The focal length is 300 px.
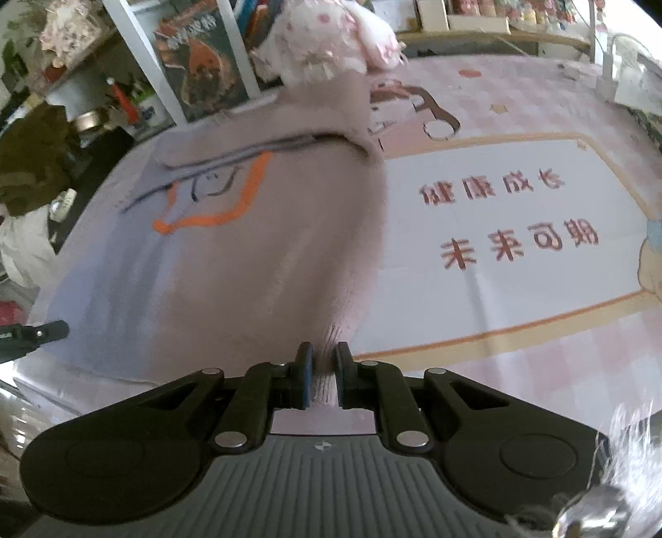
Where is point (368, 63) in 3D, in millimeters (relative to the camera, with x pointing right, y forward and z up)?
(78, 401, 336)

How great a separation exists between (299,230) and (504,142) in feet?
0.716

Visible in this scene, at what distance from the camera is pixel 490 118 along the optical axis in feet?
0.894

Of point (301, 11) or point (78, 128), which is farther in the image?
point (78, 128)

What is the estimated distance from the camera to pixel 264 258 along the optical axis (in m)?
0.233

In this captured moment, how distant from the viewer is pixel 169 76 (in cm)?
47.0

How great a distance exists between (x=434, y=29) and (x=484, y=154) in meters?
0.391

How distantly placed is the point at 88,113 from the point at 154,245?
62.6 centimetres

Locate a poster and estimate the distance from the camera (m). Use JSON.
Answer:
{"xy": [198, 70], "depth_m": 0.451}

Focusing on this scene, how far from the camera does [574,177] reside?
7.71 inches

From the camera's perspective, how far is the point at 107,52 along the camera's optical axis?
23.82 inches

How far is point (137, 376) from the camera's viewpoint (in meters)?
0.193

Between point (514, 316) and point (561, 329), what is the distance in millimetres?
33

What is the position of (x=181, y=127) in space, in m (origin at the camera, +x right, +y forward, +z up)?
(-0.290, 0.547, 0.310)

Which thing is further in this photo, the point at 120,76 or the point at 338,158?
the point at 120,76

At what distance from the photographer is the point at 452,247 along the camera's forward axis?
0.197m

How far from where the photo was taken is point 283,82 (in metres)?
0.474

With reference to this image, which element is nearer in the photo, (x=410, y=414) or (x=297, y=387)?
(x=410, y=414)
